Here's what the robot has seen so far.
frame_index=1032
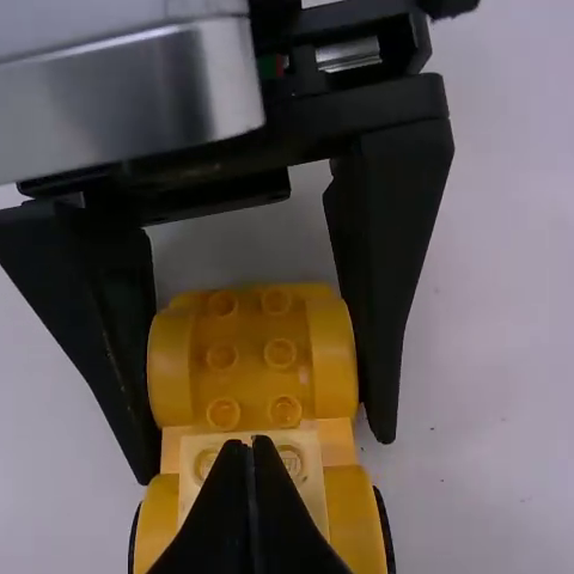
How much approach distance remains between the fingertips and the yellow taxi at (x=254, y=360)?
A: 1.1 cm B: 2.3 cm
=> B
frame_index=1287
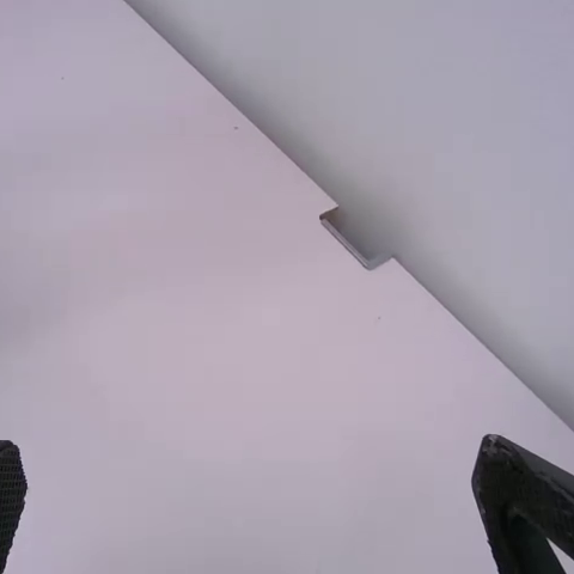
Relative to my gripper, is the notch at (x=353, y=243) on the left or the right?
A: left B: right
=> B
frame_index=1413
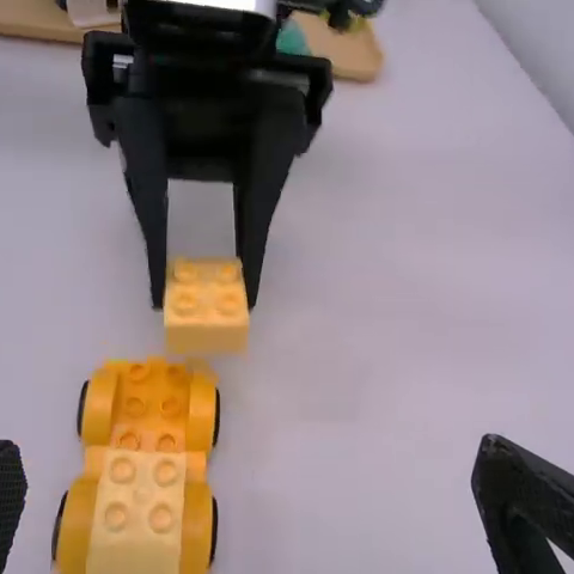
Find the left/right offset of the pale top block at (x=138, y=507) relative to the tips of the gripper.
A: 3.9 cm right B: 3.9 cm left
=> B
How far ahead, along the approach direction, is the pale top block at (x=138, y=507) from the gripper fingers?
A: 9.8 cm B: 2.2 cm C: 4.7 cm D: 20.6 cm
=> C
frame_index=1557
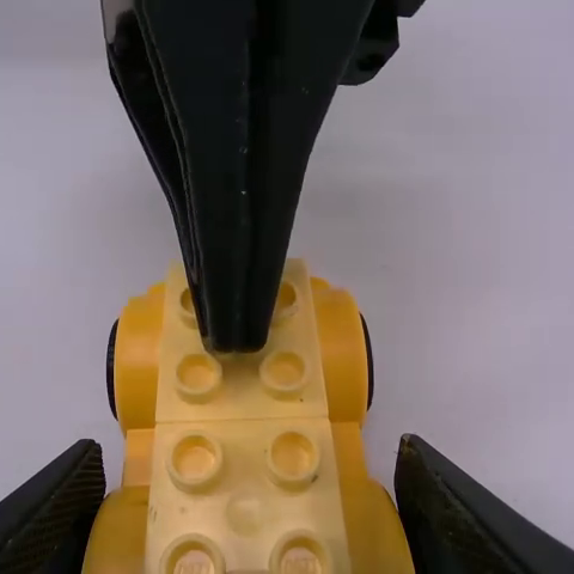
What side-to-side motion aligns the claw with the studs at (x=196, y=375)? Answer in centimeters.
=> 1.0 cm left
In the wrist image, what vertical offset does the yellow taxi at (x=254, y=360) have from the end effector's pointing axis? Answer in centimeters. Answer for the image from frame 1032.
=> 1.0 cm up
